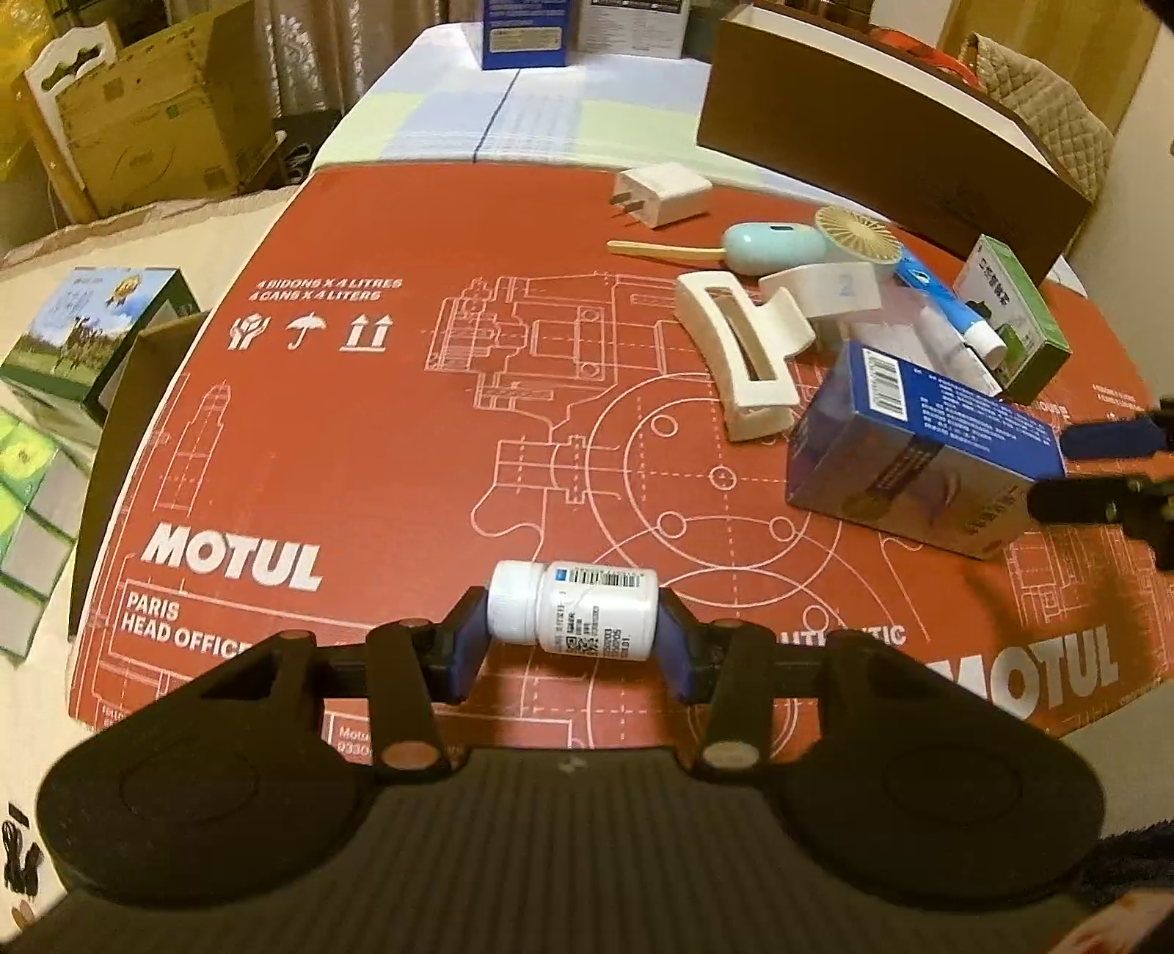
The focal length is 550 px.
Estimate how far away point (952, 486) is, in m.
0.177
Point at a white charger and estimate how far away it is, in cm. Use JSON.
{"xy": [662, 194], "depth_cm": 30.1}
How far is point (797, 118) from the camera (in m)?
0.335
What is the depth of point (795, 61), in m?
0.297
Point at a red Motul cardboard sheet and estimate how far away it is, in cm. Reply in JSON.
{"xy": [430, 385], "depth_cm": 23.8}
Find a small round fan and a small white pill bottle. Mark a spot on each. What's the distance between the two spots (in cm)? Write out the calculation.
Small round fan: at (862, 240), depth ≈ 28.8 cm
Small white pill bottle: at (564, 607), depth ≈ 13.9 cm
Difference in the image plane ≈ 25.7 cm
Depth difference = 28.8 - 13.9 = 14.9 cm
Distance = √(difference in the image plane² + depth difference²) = √(25.7² + 14.9²) = 29.7 cm
